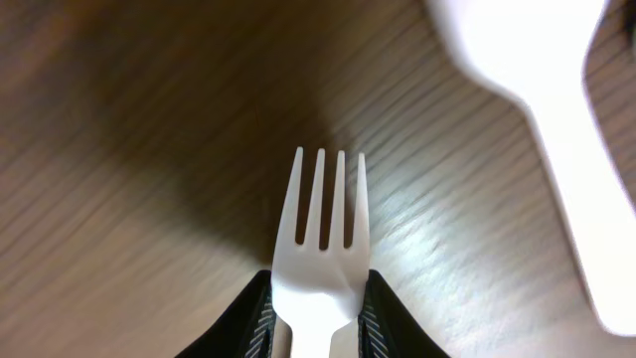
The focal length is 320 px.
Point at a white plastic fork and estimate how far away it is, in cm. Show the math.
Position in the image: (319, 277)
Edge pixels: (276, 250), (369, 259)
Apparent span = √((369 − 276)² + (259 − 250)²) = 93 px
Actual span ≈ 2.6 cm
Distance = focal length × actual span / apparent span = 320 × 2.6 / 93 = 8.9 cm
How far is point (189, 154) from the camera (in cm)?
8.8
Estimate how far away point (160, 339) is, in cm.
11.9
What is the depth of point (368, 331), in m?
0.087
